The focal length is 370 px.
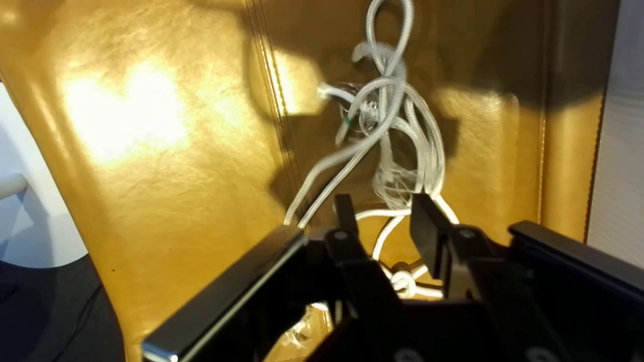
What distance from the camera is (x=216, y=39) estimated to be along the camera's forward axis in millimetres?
308

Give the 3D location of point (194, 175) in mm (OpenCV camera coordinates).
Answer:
(-118, -6, 341)

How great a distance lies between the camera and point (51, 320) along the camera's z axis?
1.306m

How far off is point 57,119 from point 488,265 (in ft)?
1.192

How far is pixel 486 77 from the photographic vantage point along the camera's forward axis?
0.301 m

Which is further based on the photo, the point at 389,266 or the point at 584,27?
the point at 389,266

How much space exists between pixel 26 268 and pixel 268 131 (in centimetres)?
136.9

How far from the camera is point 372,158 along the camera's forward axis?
0.328 meters

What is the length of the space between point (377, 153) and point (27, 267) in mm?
1431

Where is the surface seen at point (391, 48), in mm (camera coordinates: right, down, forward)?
(57, -108, 300)

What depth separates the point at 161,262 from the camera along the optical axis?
36.4cm

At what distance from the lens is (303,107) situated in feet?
1.049

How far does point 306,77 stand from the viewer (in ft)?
1.025

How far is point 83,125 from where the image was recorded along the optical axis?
1.072 feet

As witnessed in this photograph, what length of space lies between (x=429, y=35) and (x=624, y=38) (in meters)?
0.139

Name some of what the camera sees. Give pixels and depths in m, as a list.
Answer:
- tan leather chair (200, 211): 0.351 m

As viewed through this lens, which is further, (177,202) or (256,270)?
(177,202)
